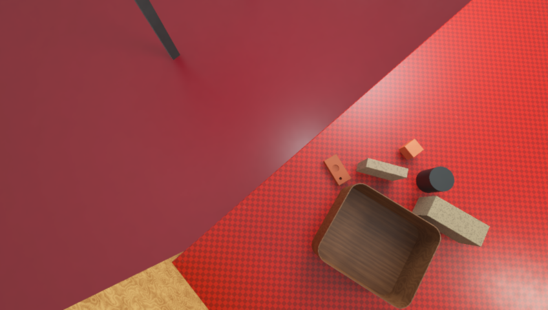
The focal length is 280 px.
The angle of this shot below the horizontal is 79°.
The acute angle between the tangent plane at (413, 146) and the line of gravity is 90°.
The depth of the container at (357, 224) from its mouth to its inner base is 8.3 cm.
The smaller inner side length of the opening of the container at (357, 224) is 17.5 cm.
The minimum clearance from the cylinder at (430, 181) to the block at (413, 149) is 4.1 cm.
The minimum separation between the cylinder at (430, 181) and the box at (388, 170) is 5.4 cm.
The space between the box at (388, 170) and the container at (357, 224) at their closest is 3.9 cm.
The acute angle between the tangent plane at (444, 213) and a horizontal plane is 0°.
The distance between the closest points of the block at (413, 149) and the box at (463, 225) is 9.2 cm.
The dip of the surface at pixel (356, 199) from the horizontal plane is 0°.
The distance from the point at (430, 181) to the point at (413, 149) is 8.3 cm.
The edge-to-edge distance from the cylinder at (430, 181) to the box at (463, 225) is 1.7 cm.
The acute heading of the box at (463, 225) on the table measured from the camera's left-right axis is 31°.
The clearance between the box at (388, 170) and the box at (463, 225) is 7.1 cm.
